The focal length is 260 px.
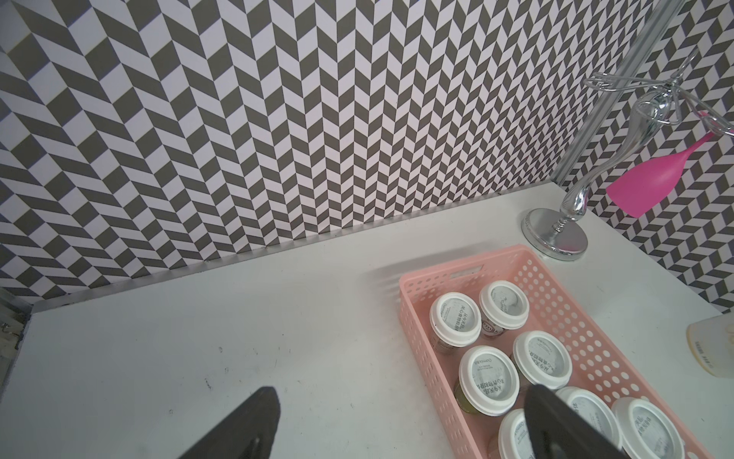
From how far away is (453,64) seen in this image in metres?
0.427

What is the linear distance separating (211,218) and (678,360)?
2.727ft

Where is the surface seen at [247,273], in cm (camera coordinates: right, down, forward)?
(-24.3, 4.7, 44.1)

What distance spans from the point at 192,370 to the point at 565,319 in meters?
0.554

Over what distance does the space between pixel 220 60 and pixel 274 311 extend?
1.046 feet

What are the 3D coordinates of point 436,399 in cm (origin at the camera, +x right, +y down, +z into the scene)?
(6.3, 19.0, 33.9)

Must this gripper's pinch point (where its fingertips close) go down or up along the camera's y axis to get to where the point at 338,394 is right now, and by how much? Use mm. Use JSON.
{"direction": "down", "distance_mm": 136}

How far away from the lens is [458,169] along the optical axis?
0.599 meters

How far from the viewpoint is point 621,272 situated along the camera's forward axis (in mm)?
573

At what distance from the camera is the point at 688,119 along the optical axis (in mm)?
579

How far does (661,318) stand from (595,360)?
26.7cm

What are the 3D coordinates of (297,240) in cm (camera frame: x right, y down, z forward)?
(-18.3, -0.8, 51.9)

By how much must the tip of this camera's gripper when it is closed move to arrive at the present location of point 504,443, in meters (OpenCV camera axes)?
(0.122, 0.147, 0.178)

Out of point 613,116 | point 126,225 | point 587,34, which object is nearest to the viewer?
point 126,225

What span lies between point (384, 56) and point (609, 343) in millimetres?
499

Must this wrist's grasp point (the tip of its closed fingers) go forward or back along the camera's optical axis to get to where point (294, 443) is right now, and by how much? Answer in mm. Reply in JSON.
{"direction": "forward", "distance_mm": 208}

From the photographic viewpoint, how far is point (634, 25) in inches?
21.63

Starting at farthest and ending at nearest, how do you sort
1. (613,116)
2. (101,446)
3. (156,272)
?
(613,116) > (156,272) > (101,446)

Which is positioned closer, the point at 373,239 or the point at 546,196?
the point at 373,239

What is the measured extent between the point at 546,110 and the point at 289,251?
64.9 cm

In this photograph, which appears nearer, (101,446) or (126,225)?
(101,446)

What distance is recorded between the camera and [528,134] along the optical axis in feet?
2.060

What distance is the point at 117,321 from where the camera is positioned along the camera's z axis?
1.208 feet

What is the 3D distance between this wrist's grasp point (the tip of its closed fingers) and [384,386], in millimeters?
293

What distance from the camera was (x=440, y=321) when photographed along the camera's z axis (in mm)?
344

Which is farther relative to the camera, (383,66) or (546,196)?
(546,196)

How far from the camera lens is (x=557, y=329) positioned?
0.431 m
